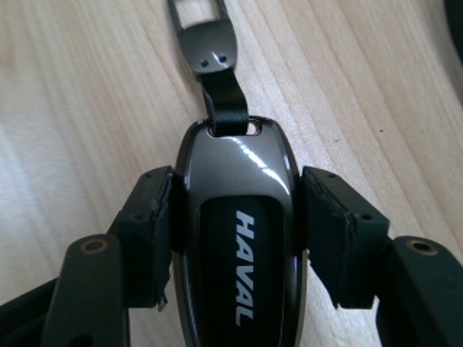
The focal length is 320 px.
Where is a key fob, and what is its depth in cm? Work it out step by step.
Pixel: (239, 271)
Edges: (173, 236), (296, 230)
Size in pixels = sqrt((296 - 173)^2 + (236 - 230)^2) = 123 px
True size: about 3.3 cm
Depth = focal length * true size / size in pixels = 320 * 3.3 / 123 = 8.6 cm
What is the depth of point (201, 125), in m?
0.084
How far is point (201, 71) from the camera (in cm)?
11.2
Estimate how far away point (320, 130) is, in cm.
12.4
